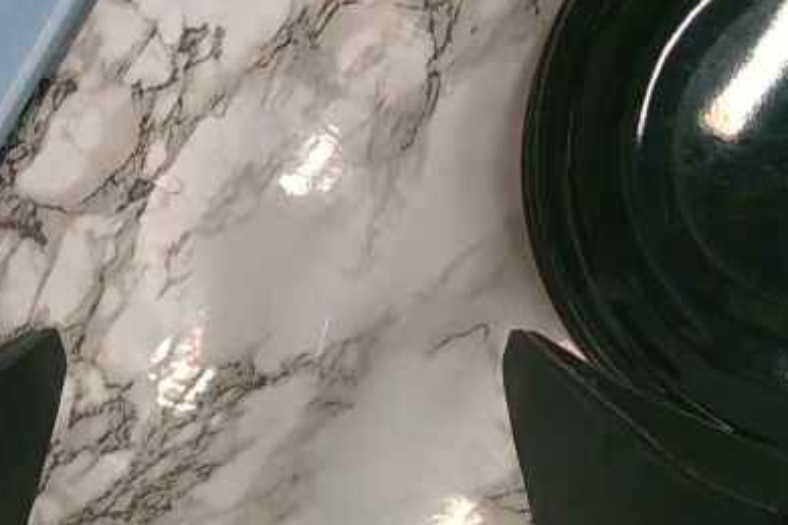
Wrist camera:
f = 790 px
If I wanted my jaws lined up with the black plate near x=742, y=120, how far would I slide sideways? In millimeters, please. 108 mm to the right, more or less.
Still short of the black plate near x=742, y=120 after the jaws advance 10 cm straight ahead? Nope.
